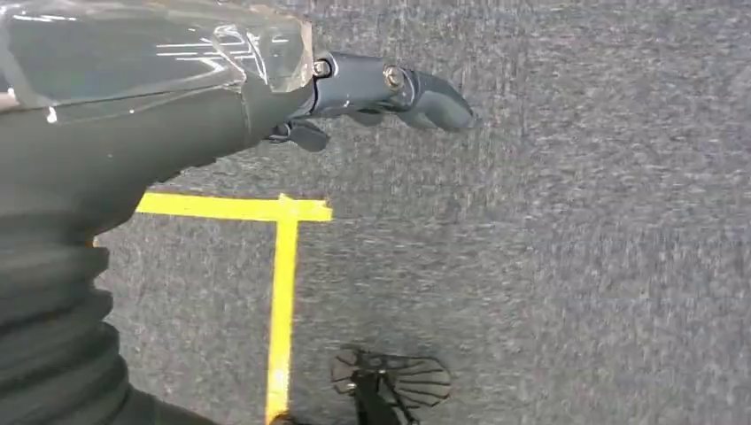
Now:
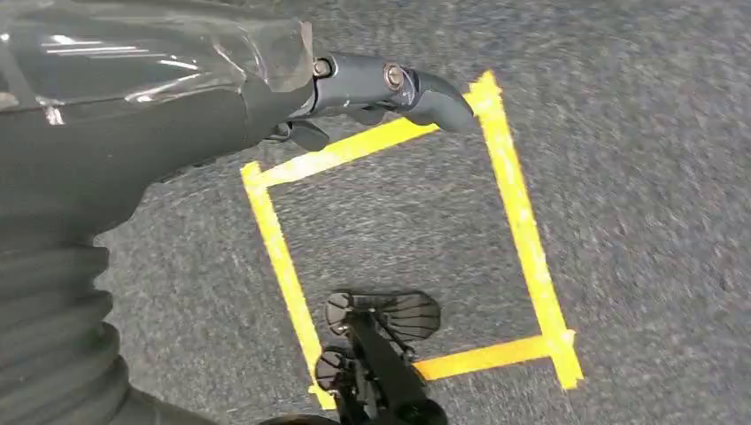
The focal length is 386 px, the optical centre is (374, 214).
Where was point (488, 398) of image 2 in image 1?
out of view
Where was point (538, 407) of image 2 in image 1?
out of view
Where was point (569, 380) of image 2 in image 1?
out of view
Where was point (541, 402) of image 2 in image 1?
out of view
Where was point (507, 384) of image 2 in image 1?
out of view
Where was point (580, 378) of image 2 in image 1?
out of view
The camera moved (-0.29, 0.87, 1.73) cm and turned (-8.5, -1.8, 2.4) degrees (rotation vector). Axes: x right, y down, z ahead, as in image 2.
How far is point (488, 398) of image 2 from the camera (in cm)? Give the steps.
Match in image 1: out of view, so can't triangulate
Estimated depth ≈ 38.4 cm
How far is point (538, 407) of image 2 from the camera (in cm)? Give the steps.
Match in image 1: out of view, so can't triangulate
Estimated depth ≈ 37.9 cm
